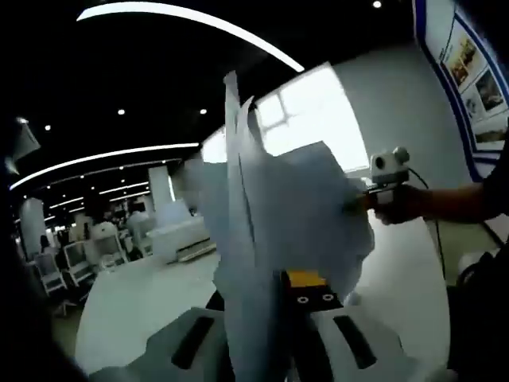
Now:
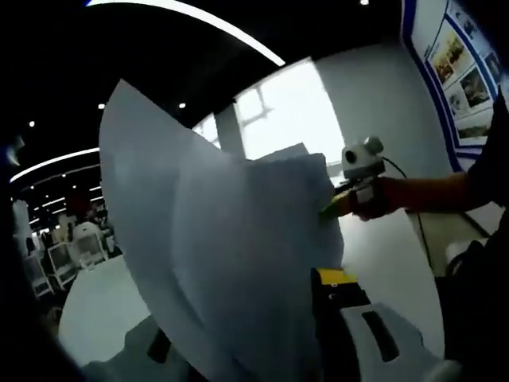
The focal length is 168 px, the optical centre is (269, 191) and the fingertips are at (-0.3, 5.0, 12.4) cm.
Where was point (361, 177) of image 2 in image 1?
[387, 182]
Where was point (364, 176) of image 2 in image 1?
[390, 182]
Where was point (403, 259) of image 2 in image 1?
[419, 265]
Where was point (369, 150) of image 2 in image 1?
[397, 158]
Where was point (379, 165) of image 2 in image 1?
[404, 174]
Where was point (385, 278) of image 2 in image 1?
[402, 283]
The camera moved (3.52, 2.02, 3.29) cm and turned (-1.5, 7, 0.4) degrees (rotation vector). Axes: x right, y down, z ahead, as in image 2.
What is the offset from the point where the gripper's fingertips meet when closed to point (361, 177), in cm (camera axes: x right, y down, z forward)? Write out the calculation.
Match in image 1: (387, 182)
Lens distortion: too large to triangulate
Depth ≈ 27.8 cm
Right of the camera ≈ 17.1 cm
Down from the camera ≈ -2.7 cm
From the fingertips = (right, down, depth) − fingertips = (17.1, -2.7, 27.8) − (-0.3, 5.0, 12.4) = (17.4, -7.7, 15.4) cm
Between the fingers? no
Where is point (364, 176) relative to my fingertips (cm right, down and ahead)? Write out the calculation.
Match in image 1: (390, 182)
Lens distortion: too large to triangulate
Depth ≈ 27.4 cm
Right of the camera ≈ 17.6 cm
Down from the camera ≈ -2.9 cm
From the fingertips = (right, down, depth) − fingertips = (17.6, -2.9, 27.4) − (-0.3, 5.0, 12.4) = (17.9, -7.9, 15.0) cm
Between the fingers? no
